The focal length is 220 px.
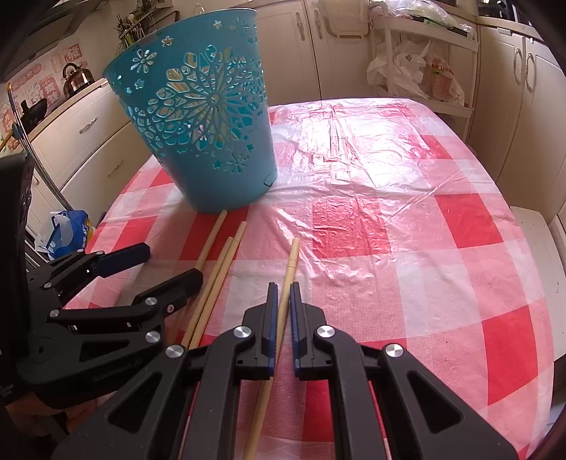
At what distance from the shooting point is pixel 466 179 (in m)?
0.16

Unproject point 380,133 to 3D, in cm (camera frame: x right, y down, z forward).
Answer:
(11.9, -12.9, 23.1)

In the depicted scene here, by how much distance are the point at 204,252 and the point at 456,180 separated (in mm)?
246

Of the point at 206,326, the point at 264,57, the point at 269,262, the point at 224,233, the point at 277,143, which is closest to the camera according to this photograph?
the point at 206,326

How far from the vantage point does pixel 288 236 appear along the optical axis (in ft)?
0.53

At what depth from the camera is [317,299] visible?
12.7 centimetres

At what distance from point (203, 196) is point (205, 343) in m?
0.12

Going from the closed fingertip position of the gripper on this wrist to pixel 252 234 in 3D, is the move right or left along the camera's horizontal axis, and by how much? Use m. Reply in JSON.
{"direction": "left", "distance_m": 0.026}

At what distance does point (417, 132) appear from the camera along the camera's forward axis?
0.735 ft

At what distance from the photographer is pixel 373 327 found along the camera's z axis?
0.356 feet

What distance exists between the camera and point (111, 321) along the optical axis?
0.07 m

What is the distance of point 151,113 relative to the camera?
105 millimetres

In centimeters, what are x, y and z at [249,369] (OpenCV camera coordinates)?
(-1.2, 4.7, 6.6)

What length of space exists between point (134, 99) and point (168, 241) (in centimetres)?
13.1

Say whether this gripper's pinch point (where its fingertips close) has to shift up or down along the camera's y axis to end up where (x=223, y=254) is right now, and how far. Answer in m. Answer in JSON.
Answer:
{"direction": "up", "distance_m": 0.023}

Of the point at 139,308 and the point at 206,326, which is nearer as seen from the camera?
the point at 139,308

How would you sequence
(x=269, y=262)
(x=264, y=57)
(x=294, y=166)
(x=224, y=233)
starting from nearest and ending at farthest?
(x=269, y=262) < (x=224, y=233) < (x=294, y=166) < (x=264, y=57)

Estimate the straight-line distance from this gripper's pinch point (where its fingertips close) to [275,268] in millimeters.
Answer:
25

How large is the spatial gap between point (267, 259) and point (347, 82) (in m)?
0.95

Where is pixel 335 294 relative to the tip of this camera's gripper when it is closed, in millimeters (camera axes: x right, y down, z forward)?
(30, -2, -2)

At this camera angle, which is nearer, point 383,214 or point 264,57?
point 383,214

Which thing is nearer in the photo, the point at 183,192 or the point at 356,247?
the point at 356,247

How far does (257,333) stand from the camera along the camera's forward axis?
81 millimetres

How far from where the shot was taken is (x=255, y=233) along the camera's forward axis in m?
0.17

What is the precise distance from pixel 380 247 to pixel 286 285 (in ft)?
0.23

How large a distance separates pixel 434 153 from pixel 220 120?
22.6cm

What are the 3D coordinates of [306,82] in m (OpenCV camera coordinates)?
(0.101, -0.700, 0.804)
